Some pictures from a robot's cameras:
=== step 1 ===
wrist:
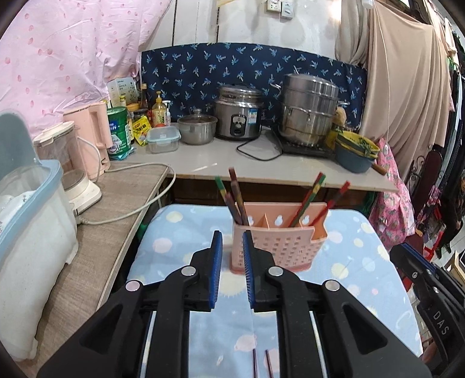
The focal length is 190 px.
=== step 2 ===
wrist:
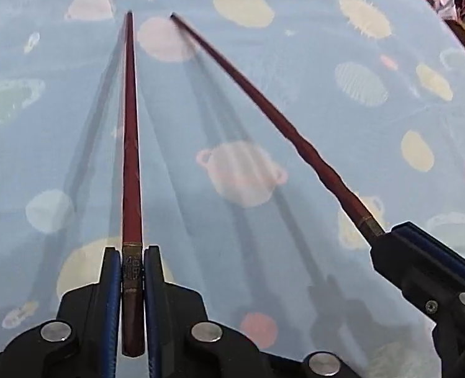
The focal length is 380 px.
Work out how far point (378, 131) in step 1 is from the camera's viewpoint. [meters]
0.898 meters
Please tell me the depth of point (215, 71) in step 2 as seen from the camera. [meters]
0.247 meters
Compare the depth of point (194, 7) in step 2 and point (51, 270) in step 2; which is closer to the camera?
point (51, 270) in step 2
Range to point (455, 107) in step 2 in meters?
0.319 meters
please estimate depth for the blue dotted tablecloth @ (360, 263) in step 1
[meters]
0.364 meters
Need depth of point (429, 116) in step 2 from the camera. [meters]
0.297 meters
